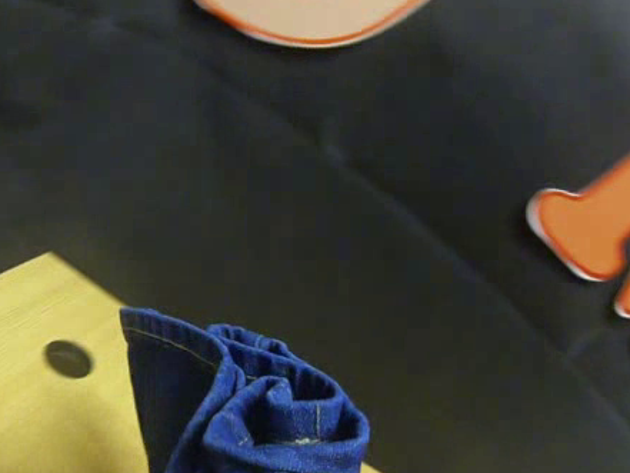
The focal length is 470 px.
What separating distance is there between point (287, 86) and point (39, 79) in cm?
26.7

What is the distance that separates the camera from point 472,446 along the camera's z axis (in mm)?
556

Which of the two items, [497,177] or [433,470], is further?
[433,470]

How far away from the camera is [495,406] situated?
526 mm

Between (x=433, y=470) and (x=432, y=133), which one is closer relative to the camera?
(x=432, y=133)

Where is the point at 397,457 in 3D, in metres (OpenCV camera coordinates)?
(0.127, 0.359, 0.585)

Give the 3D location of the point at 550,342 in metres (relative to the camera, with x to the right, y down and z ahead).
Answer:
(0.283, 0.126, 0.480)

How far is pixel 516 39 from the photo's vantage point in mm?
381

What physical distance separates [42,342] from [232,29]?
1.379ft

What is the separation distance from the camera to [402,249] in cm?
47.4

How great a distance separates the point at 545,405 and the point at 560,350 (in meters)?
0.100

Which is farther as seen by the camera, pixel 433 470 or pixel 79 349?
pixel 433 470

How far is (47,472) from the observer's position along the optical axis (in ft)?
0.923

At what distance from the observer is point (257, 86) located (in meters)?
0.432

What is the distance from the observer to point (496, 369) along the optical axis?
50.7 cm

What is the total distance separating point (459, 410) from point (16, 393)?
52.5 cm

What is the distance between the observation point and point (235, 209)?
0.484m

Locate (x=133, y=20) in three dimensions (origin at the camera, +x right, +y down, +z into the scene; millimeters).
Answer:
(-177, -271, 405)

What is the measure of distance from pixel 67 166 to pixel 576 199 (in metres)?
0.549

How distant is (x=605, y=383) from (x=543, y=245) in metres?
0.243

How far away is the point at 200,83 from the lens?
1.422ft
